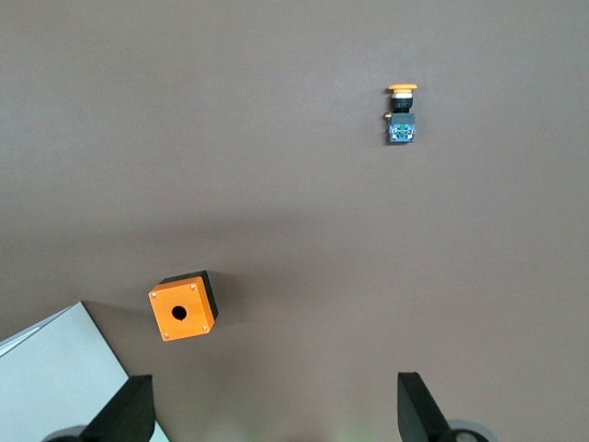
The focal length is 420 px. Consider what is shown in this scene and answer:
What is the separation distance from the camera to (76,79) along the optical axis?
604 millimetres

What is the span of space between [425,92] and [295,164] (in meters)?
0.210

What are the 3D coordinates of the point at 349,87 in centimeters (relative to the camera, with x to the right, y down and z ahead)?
(7.8, -18.9, 58.9)

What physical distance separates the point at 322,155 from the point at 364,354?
0.324 m

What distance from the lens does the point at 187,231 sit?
637mm

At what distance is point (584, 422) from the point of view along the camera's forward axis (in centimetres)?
66.9

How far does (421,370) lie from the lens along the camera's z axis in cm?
66.4

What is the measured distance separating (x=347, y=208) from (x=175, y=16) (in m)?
0.362

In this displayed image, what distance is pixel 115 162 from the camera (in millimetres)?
623

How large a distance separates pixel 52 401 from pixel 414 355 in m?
0.517

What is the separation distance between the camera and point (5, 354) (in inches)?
19.02

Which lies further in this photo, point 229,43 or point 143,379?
point 229,43

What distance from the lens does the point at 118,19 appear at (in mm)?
586

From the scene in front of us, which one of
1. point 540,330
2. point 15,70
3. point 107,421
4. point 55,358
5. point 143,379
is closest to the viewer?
point 107,421

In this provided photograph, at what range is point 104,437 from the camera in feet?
0.372

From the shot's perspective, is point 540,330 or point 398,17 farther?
point 540,330

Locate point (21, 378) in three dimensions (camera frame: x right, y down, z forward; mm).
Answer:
(-322, 186, 489)

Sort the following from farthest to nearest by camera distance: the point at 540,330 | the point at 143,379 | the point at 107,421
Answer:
the point at 540,330, the point at 143,379, the point at 107,421

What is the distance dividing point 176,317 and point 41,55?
42.1 centimetres

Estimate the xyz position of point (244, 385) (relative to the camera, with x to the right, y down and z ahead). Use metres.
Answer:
(-0.083, 0.273, 0.682)

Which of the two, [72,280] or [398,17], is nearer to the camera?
[398,17]

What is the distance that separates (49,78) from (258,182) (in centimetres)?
33.4

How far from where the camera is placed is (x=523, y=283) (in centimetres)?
63.1
